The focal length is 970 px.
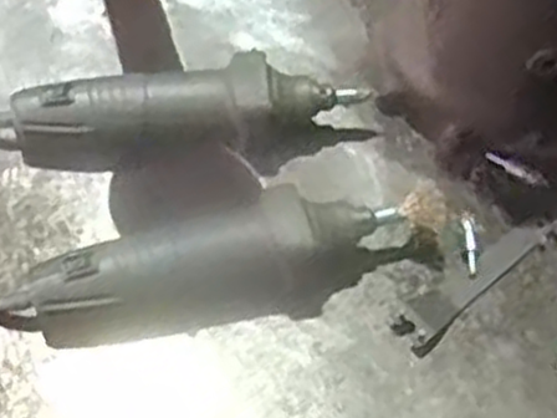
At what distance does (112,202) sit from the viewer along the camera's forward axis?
2.529 ft

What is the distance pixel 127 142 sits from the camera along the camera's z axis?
755mm

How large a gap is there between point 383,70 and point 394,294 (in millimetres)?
196

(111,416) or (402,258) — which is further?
(402,258)

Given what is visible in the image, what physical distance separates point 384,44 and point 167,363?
32.7cm

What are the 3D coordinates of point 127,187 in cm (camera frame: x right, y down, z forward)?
(-12.1, -1.7, 76.6)

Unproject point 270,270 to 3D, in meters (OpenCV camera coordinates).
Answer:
(-0.006, 0.044, 0.690)

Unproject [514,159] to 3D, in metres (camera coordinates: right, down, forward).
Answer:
(0.189, -0.040, 0.798)

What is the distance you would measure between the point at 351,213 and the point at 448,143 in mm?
121

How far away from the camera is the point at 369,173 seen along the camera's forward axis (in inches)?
30.71

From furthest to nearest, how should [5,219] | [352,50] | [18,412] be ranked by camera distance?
[352,50], [5,219], [18,412]

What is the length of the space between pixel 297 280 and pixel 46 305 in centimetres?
17.9

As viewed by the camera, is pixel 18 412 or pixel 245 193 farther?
pixel 245 193

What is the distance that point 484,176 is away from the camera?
791 millimetres

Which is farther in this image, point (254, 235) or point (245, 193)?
point (245, 193)

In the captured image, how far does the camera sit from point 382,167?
787 mm

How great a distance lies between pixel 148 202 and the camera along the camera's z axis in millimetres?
772

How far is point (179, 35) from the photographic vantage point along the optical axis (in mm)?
849

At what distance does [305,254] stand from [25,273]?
0.206 meters

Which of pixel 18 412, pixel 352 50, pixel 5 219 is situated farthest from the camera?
pixel 352 50

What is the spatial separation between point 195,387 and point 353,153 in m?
0.231

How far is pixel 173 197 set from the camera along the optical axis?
771mm

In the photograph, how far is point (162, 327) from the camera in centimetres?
69.8
